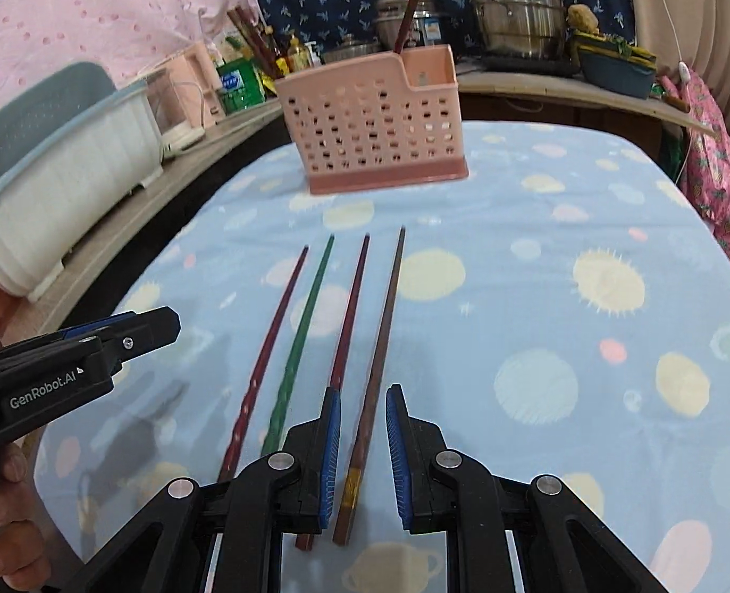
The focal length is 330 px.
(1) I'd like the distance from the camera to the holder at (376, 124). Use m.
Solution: ~0.302 m
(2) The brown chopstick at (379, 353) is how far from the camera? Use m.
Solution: ~0.198 m
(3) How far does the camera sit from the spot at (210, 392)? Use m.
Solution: ~0.207 m
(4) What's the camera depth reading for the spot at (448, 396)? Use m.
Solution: ~0.168 m
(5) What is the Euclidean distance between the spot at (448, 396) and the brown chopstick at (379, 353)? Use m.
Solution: ~0.051 m
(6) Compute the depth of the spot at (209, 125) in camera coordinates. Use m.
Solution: ~0.713 m
